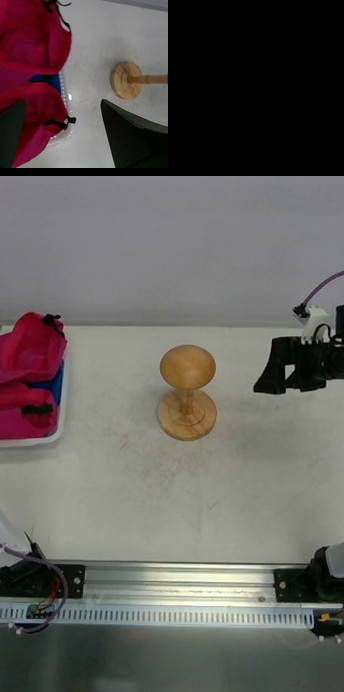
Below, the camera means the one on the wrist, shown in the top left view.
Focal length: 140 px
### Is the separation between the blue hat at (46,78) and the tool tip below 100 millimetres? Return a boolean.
false

